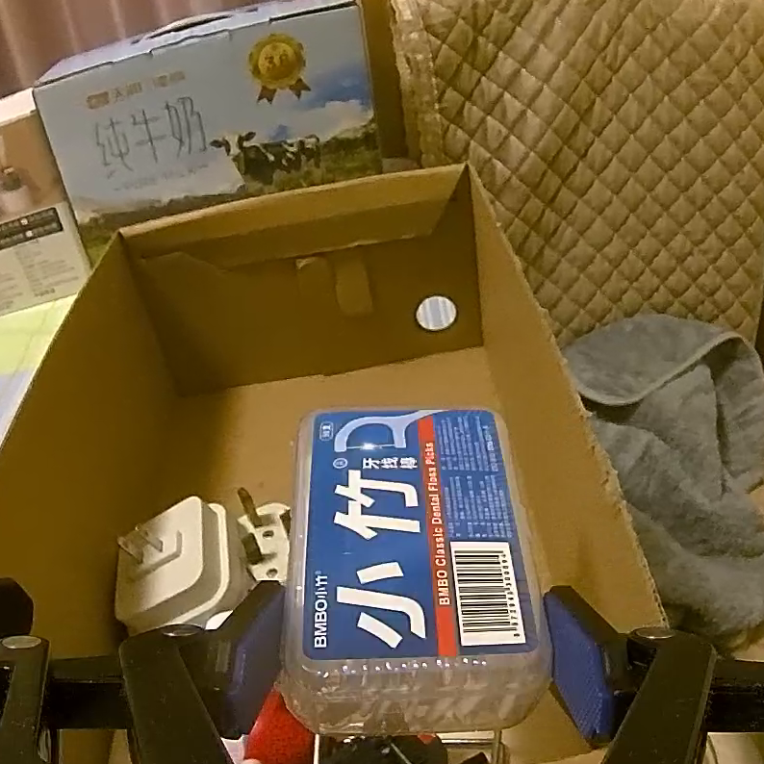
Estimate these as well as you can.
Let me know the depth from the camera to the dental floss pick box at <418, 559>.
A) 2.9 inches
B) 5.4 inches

B

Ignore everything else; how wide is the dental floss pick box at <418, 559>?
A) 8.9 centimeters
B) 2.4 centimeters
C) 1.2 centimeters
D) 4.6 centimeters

D

